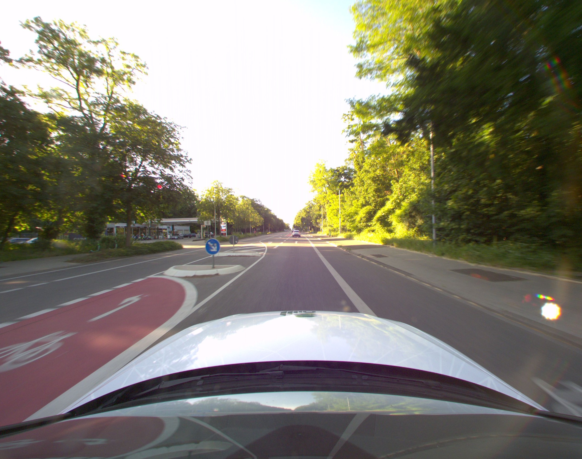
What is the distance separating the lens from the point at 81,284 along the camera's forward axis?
673cm

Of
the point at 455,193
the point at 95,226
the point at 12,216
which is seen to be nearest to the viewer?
the point at 455,193

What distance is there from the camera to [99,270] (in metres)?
9.42

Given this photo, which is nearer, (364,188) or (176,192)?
(176,192)

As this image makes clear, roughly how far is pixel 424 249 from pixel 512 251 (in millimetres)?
4686

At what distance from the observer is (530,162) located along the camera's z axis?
20.2 feet

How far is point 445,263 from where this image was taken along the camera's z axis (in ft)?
27.4

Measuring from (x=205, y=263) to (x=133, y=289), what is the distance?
444cm

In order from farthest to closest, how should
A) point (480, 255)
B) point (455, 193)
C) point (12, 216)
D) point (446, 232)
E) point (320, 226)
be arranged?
1. point (320, 226)
2. point (12, 216)
3. point (446, 232)
4. point (455, 193)
5. point (480, 255)

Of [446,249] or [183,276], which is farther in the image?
[446,249]

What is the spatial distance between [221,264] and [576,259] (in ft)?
38.8

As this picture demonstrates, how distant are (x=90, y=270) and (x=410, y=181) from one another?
26.9m

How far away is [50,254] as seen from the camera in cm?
1580

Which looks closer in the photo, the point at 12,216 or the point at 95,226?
the point at 12,216

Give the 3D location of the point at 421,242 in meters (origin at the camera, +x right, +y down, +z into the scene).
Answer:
(7.25, 0.81, 12.50)

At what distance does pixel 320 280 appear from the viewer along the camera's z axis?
6565mm

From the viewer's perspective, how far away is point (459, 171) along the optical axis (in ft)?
29.7

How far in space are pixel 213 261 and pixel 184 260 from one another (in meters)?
2.34

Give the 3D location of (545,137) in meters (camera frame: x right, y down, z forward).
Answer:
(3.73, -1.34, 3.24)

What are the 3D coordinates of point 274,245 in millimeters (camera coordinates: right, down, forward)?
(-2025, 1698, 21829)

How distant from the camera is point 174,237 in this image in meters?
56.0

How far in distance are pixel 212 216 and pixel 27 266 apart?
77.0ft

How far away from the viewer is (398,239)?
1553 centimetres
